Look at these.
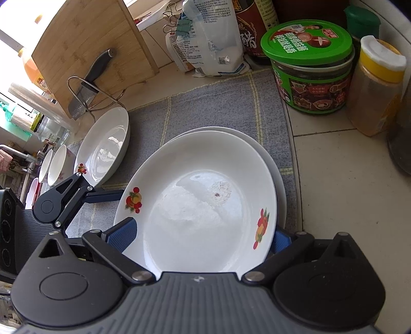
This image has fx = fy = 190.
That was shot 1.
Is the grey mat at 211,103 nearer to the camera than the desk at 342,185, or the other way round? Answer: The desk
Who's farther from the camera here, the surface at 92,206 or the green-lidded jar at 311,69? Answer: The surface at 92,206
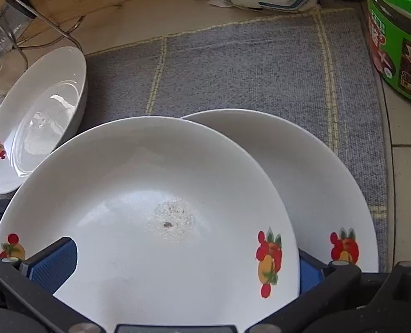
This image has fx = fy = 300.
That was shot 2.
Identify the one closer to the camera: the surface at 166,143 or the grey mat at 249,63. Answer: The surface at 166,143
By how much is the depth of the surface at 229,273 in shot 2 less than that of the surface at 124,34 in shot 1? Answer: 8.7 centimeters
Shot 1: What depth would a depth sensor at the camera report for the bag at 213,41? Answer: Roughly 21.7 centimeters
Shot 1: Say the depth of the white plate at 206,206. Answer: Roughly 17.8 centimeters
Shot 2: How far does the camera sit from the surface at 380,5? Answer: Roughly 12.8 centimeters
